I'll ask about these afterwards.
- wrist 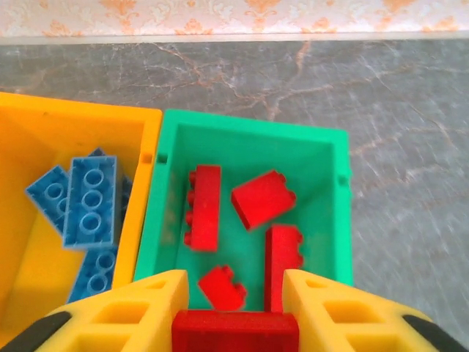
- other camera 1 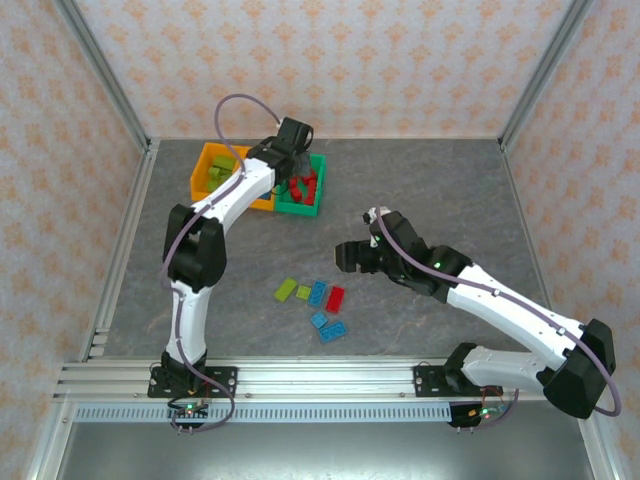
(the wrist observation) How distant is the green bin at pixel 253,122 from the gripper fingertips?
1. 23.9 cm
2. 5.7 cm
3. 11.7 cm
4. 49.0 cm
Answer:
3
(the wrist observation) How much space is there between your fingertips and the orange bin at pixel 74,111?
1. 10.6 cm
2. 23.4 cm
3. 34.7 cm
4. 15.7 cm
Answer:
4
